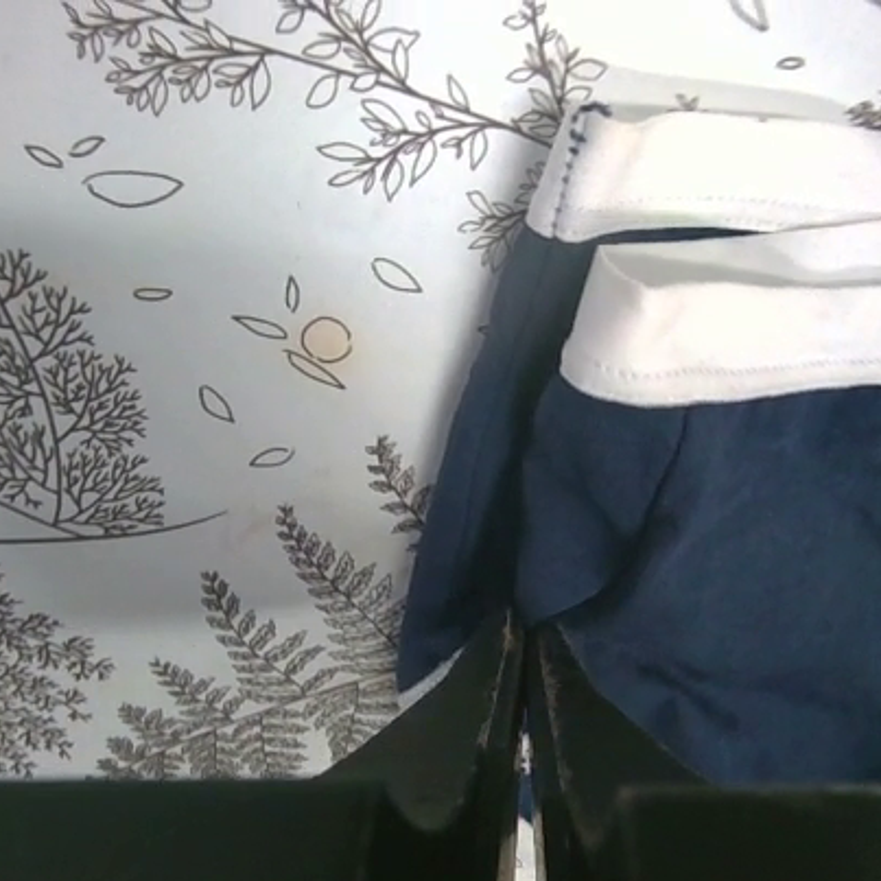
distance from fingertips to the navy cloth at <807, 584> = 2.6 inches.
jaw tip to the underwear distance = 2.8 inches.
